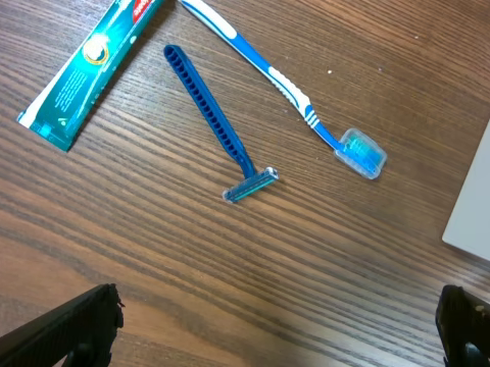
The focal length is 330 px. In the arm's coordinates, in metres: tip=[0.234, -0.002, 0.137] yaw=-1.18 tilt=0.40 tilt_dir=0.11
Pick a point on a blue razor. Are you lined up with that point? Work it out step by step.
Blue razor: at (257, 179)
Going straight down, the gripper lands at: (255, 215)
Offset right in the picture ≈ 0.002 m
Offset up in the picture ≈ 0.027 m
Picture right, in the arm's axes = (cos(yaw), sin(yaw)) = (cos(-1.18), sin(-1.18)) = (0.381, -0.925)
Picture up, in the arm's axes = (-sin(yaw), cos(yaw)) = (0.925, 0.381)
Move = offset right × picture right + offset up × picture up = 0.002 × (0.381, -0.925) + 0.027 × (0.925, 0.381) = (0.026, 0.008) m
New position = tip + move = (0.234, -0.002) + (0.026, 0.008) = (0.260, 0.006) m
Length of the move = √(0.026² + 0.008²) = 0.027 m
Lined up (within 0.02 m)? 0.027 ≥ 0.02, so no
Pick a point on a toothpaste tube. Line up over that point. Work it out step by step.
Toothpaste tube: at (53, 116)
Going straight down, the gripper lands at: (255, 215)
Offset right in the picture ≈ -0.132 m
Offset up in the picture ≈ 0.068 m
Picture right, in the arm's axes = (cos(yaw), sin(yaw)) = (cos(-1.18), sin(-1.18)) = (0.381, -0.925)
Picture up, in the arm's axes = (-sin(yaw), cos(yaw)) = (0.925, 0.381)
Move = offset right × picture right + offset up × picture up = -0.132 × (0.381, -0.925) + 0.068 × (0.925, 0.381) = (0.013, 0.148) m
New position = tip + move = (0.234, -0.002) + (0.013, 0.148) = (0.247, 0.146) m
Length of the move = √(0.013² + 0.148²) = 0.149 m
Lined up before moving (within 0.02 m)? 0.149 ≥ 0.02, so no
